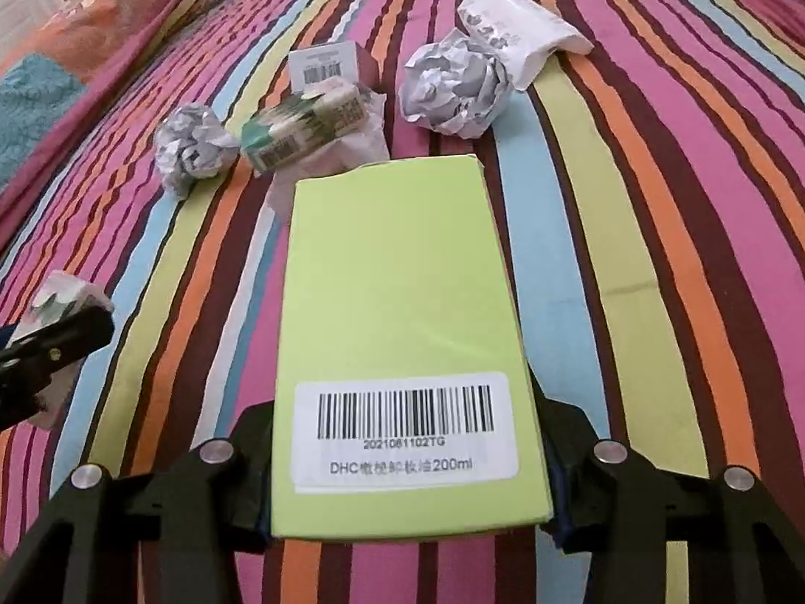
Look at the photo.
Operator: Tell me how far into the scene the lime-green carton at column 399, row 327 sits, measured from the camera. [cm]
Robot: approximately 9.2 cm
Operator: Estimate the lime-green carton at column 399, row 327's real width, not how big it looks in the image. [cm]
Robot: approximately 5.0 cm
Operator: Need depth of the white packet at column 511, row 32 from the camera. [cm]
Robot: approximately 30.9 cm
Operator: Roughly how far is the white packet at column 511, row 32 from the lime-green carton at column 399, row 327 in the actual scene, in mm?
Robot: approximately 294 mm
